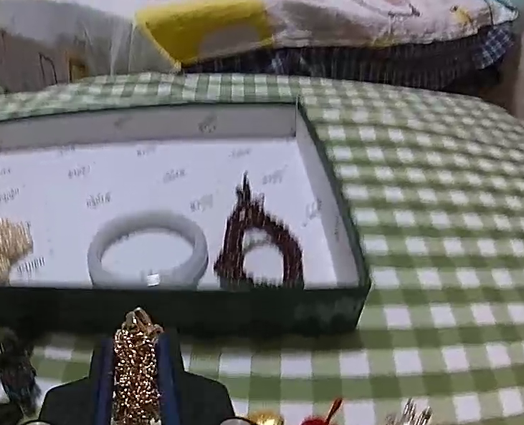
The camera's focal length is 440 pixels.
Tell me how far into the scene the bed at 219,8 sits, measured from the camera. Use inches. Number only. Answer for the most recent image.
23.4
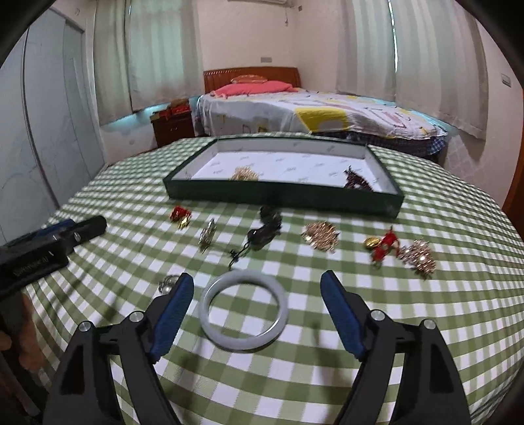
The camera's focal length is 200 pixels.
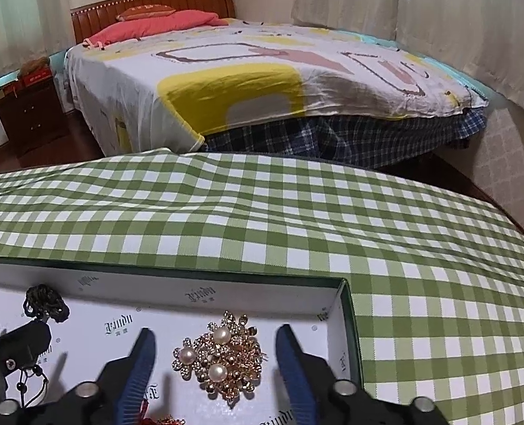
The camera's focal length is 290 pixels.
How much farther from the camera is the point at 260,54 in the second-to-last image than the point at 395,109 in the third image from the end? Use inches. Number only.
59.2
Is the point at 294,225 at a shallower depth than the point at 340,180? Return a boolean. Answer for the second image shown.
True
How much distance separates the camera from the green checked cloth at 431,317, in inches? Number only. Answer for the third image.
6.3
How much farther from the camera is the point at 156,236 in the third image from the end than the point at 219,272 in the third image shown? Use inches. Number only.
4.8
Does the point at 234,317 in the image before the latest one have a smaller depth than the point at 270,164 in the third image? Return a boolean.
True
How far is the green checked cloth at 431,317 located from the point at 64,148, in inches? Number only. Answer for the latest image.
75.5
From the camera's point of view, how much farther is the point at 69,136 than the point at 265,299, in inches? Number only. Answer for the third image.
56.0
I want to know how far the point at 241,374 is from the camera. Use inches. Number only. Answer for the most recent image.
4.9
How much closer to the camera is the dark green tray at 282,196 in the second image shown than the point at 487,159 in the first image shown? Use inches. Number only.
5.6
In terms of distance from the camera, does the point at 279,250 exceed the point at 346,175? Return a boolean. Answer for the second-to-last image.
False
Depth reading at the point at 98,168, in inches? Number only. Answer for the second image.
69.2
